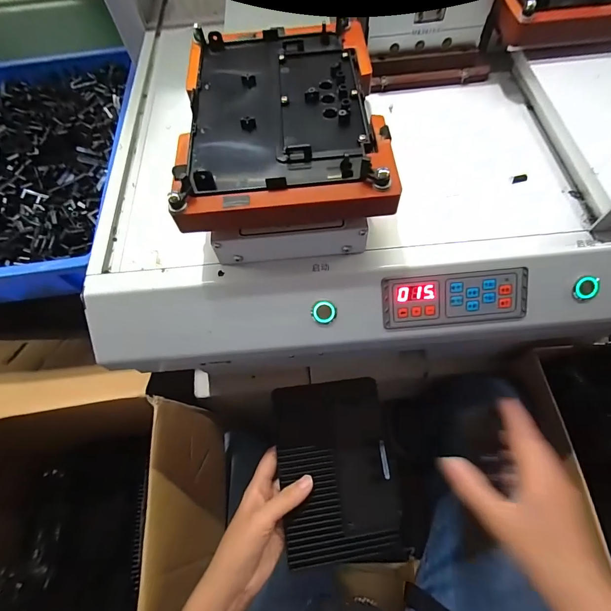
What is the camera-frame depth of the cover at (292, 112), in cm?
28.8
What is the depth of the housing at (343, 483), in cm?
40.9
